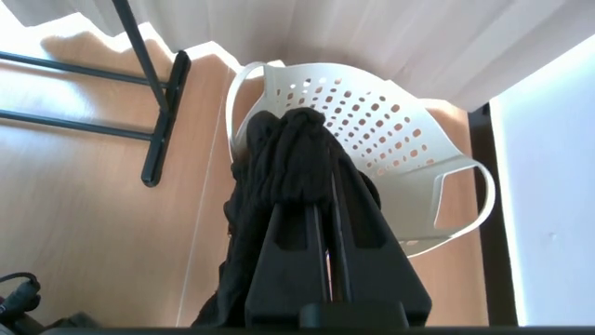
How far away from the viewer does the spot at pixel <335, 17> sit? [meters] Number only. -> 0.710
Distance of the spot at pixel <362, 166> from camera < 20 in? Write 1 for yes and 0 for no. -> 0
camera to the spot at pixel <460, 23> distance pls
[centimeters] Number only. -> 72.9
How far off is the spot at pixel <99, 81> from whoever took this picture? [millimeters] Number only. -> 839
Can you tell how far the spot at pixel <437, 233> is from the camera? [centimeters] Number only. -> 53.2
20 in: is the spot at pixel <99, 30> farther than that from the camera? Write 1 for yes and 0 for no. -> 1
